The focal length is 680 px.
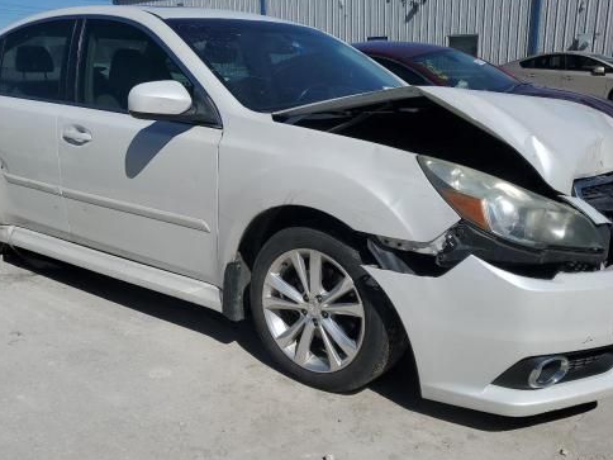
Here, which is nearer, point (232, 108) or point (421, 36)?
point (232, 108)

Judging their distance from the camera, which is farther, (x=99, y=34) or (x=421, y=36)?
(x=421, y=36)

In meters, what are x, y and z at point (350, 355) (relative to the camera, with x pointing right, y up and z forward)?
(0.18, -0.52, 2.82)

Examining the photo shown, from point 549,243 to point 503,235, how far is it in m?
0.16

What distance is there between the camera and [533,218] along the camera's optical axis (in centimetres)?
246

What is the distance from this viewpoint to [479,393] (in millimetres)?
2522

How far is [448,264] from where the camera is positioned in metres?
2.45

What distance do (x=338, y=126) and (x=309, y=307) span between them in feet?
2.61

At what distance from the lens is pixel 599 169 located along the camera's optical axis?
281cm

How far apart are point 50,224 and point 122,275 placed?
2.50ft

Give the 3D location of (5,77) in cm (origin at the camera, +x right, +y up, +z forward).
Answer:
(-191, 97, 432)

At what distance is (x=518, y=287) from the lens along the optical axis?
235 cm

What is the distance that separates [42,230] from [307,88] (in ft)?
6.18

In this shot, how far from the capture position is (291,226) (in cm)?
293

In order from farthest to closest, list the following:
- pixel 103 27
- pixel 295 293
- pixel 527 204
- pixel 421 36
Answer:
pixel 421 36
pixel 103 27
pixel 295 293
pixel 527 204

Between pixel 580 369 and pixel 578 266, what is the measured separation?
1.30 feet

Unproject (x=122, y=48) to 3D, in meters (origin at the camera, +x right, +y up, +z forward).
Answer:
(-0.99, 0.97, 3.65)

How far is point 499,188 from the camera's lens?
2.50 meters

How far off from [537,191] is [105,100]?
2282 millimetres

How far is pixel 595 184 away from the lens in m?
2.76

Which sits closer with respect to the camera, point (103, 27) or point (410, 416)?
point (410, 416)

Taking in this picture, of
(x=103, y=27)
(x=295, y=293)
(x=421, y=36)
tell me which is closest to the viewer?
(x=295, y=293)

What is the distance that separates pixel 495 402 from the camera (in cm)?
249
